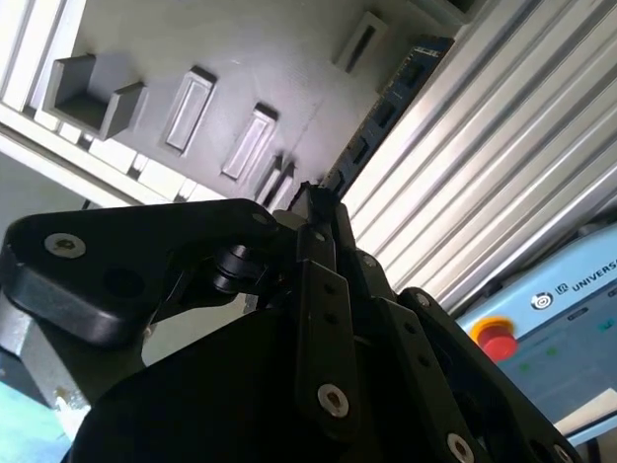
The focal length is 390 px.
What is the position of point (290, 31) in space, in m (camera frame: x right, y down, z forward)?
(-0.011, -0.126, 0.245)

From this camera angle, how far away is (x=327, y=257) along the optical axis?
0.368 feet

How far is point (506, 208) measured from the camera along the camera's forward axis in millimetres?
315

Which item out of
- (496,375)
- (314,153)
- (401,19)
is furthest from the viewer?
(314,153)

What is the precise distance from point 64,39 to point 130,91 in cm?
6.3

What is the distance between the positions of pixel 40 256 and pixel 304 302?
0.049 meters

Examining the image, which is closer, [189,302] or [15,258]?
[15,258]

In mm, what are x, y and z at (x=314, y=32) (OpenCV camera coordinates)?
(4, -126, 245)

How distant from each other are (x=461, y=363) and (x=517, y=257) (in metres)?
0.279

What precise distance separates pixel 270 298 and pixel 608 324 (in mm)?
361

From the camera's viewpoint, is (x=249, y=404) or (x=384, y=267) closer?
(x=249, y=404)

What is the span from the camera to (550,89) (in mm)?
270

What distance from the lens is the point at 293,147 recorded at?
0.280 meters

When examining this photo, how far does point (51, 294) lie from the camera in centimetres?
6.4

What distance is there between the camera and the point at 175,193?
1.003ft

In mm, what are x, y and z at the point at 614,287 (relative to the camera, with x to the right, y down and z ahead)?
(251, 46, 318)

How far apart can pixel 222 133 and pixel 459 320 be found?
24.8 cm

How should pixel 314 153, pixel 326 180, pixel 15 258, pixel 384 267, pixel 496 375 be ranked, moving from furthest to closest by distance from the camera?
pixel 384 267 → pixel 314 153 → pixel 326 180 → pixel 496 375 → pixel 15 258

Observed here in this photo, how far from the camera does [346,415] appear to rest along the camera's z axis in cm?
6.2

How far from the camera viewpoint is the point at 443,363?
10.0cm

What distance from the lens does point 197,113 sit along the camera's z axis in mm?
263

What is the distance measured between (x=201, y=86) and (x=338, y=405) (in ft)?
0.784

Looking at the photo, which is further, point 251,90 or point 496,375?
point 251,90
